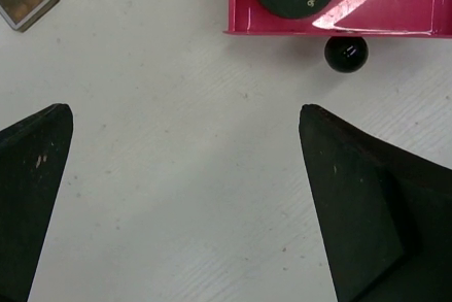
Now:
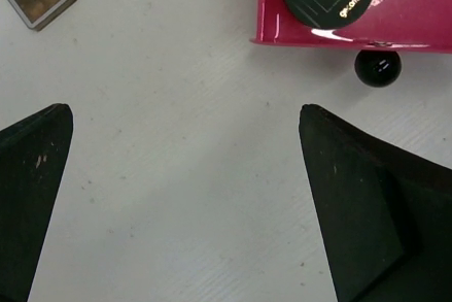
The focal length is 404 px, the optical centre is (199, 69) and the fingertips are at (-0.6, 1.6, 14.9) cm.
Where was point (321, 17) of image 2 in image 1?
[290, 7]
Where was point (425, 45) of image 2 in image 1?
[391, 31]
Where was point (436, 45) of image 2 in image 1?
[401, 31]
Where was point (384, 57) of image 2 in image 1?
[351, 43]
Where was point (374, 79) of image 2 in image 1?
[343, 65]
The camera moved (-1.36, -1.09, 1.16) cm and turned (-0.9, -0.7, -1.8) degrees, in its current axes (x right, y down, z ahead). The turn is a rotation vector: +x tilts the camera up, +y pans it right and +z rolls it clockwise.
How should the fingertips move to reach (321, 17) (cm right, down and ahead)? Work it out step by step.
In image 1: (290, 7)
Lens distortion: small
Corrected for the turn = (290, 7) rotated by (0.9, 0.7, 1.8) degrees = (297, 3)
Disparity in x = 297 - 321 = -24 px
Pixels from centre = 297 - 199 = 98 px
Depth = (focal length * move right - pixels from centre * move ahead) / disparity = (404 * (-1.36) - 98 * 1.16) / (-24) = (-549.44 - 113.68) / (-24) = -663.12 / (-24) = 27.6 cm
Right of the camera = (x - centre x) * depth / focal length = (321 - 199) * 27.6 / 404 = 8.3 cm
Down from the camera = (y - centre y) * depth / focal length = (17 - 69) * 27.6 / 404 = -3.6 cm
Offset = (right, down, depth) - fingertips = (8.3, -3.6, 27.6) - (-0.6, 1.6, 14.9) = (8.9, -5.2, 12.7) cm
Would closing now pinch that exact spot? no
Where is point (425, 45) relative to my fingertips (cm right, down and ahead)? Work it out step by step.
In image 1: (391, 31)
Lens distortion: small, but there's too little parallax to triangulate reliably
Depth ~ 28.6 cm
Right of the camera ~ 16.2 cm
Down from the camera ~ -1.7 cm
Offset = (right, down, depth) - fingertips = (16.2, -1.7, 28.6) - (-0.6, 1.6, 14.9) = (16.8, -3.3, 13.7) cm
Would closing now pinch that exact spot? no
